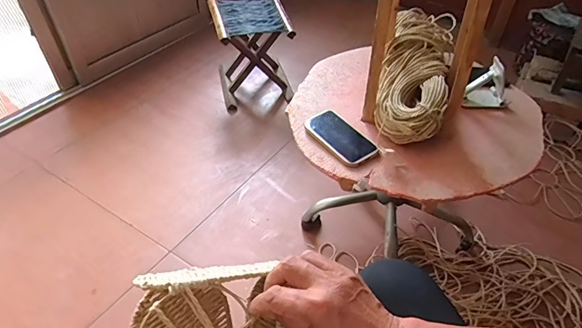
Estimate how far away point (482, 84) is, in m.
0.901
